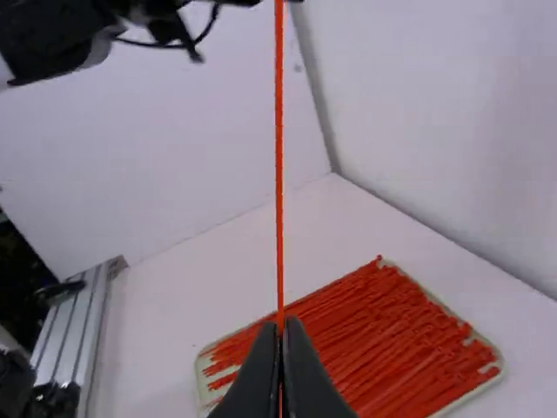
From the lens, point (395,21) is about 56cm away.
Seen from the camera, point (95,247) lies at a depth of 83cm.
The distance from point (155,16) to point (95,247) is 73cm.
